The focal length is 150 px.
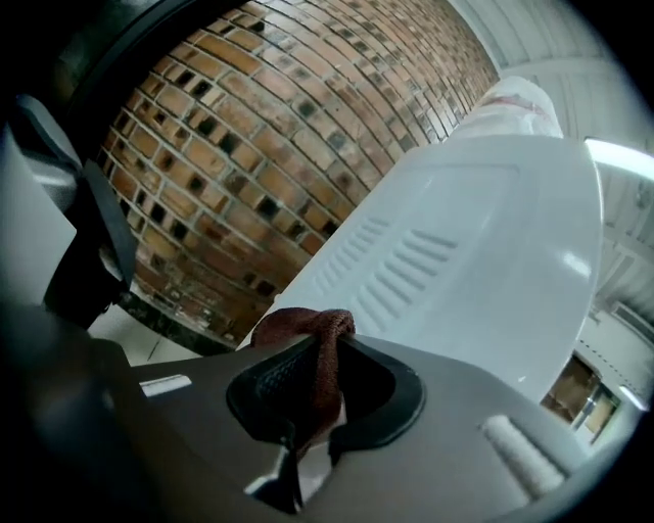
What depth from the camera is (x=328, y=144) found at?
325mm

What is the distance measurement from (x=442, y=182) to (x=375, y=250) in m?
0.107

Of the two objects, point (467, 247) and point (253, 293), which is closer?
point (467, 247)

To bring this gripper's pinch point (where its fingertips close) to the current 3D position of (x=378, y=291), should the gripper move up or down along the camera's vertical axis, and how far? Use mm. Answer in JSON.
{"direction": "up", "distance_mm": 24}

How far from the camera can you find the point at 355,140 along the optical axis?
1.105 feet

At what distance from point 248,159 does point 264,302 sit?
37.9 centimetres

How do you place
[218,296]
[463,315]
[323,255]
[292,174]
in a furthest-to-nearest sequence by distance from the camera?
[218,296] > [292,174] > [323,255] > [463,315]

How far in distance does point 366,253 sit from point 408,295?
0.239ft

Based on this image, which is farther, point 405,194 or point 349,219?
point 349,219

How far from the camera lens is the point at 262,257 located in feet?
1.246

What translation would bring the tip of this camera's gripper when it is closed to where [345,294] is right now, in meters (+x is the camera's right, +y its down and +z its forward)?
(0.024, -0.015, 0.049)

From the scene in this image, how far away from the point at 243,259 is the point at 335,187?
298 millimetres

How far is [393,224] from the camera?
6.33 inches

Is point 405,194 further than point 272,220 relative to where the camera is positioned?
No

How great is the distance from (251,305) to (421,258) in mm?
452

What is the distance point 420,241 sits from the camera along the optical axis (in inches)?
4.83

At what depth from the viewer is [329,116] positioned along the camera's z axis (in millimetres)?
297

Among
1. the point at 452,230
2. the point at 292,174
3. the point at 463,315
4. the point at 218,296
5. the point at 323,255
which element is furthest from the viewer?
the point at 218,296

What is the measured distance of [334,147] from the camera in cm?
33.1

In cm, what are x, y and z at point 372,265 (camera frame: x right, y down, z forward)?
(4.3, 0.8, 15.2)

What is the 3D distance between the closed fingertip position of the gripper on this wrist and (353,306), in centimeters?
4.4

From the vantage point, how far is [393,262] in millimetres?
133

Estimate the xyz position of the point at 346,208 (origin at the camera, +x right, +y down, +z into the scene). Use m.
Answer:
(0.046, -0.131, 0.401)

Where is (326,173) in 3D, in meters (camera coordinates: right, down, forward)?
(-0.008, -0.207, 0.351)

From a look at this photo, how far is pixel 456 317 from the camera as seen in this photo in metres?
0.073

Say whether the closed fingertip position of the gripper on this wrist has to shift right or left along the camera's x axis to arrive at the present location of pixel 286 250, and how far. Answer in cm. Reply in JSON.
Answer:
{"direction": "left", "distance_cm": 10.5}

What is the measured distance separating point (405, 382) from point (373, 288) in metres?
0.089
